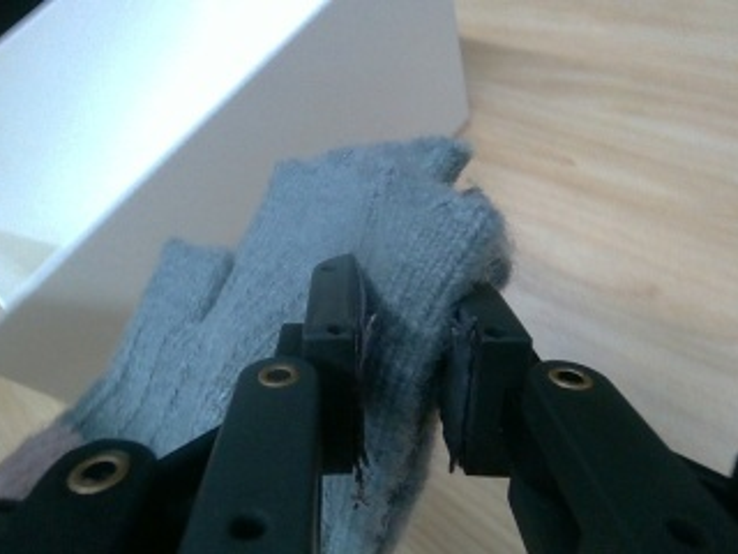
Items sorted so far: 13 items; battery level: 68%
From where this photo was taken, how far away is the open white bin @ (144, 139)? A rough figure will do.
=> approximately 39 centimeters
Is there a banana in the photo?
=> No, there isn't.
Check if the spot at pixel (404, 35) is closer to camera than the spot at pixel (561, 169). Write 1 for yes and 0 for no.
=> 1
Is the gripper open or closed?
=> Partly open, around the fabric.
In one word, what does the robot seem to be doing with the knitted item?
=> Grasping
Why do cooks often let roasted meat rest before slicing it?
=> Resting helps the meat keep more of its juices when it is cut.
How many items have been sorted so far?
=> So far, 13 items have been sorted.
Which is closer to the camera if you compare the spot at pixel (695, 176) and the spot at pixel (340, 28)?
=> the spot at pixel (340, 28)
